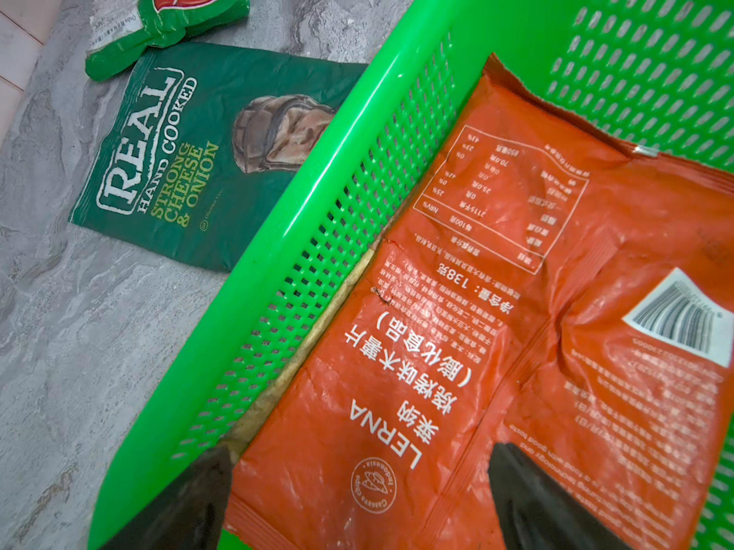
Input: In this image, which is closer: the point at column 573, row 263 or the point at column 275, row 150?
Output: The point at column 573, row 263 sits closer.
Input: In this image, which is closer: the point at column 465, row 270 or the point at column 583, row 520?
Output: The point at column 583, row 520 sits closer.
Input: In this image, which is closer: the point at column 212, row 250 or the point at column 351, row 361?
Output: The point at column 351, row 361 sits closer.
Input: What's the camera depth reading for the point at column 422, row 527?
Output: Maybe 152 millimeters.
